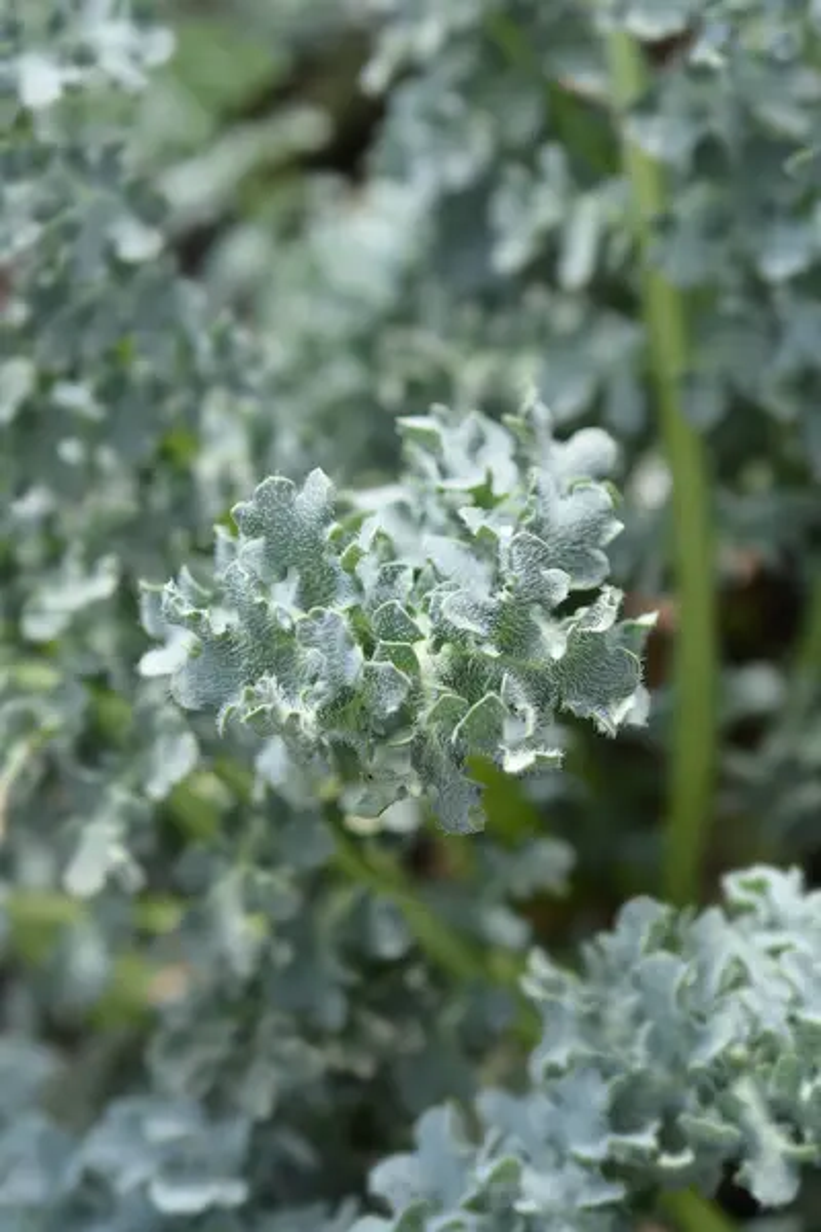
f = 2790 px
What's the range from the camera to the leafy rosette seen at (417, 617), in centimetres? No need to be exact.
about 27 centimetres
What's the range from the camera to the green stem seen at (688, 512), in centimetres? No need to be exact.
about 37 centimetres
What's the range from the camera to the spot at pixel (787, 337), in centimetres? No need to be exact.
about 35 centimetres
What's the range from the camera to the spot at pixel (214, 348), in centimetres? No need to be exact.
about 34 centimetres
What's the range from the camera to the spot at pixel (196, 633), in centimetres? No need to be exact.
about 27 centimetres
